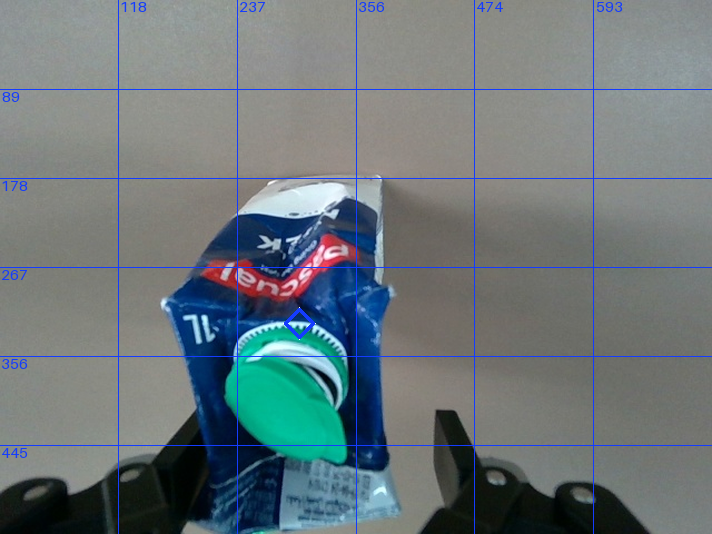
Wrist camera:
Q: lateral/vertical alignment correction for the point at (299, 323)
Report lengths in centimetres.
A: 0.4 centimetres left; 5.3 centimetres up.
